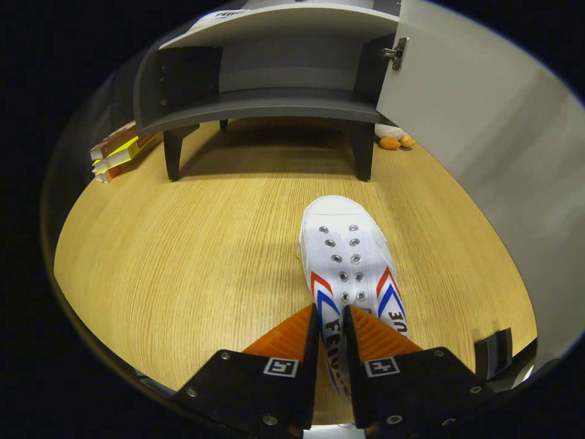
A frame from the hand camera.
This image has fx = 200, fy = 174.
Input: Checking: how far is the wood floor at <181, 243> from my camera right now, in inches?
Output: Close to 8.4 inches.
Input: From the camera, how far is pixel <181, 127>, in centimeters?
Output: Somewhere near 24.6 centimeters.
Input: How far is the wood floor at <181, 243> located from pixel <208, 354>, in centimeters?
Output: About 14.4 centimeters, straight-line.
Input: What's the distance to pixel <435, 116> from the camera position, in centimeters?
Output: Maybe 10.2 centimeters.
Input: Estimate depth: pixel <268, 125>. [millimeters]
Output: About 440 millimeters from the camera.
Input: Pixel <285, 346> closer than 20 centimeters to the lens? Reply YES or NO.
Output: YES
